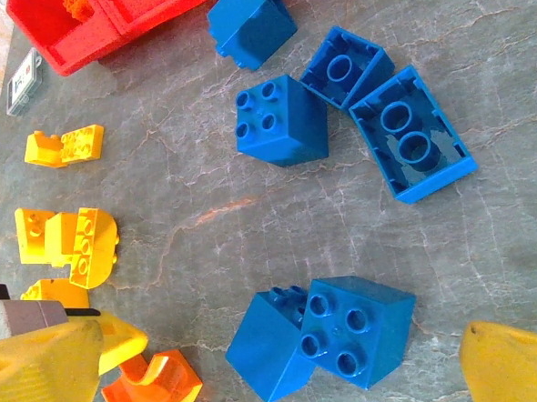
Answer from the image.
Of the blue lego at (421, 156) and the blue brick at (262, 355), the object closer to the gripper's fingertips is the blue brick.
In image terms, the vertical direction the blue lego at (421, 156) must move to reach the blue block at (357, 318) is down.
If the blue brick at (262, 355) were picked up and set down at the blue block at (357, 318), it would have traveled across the image to the right.
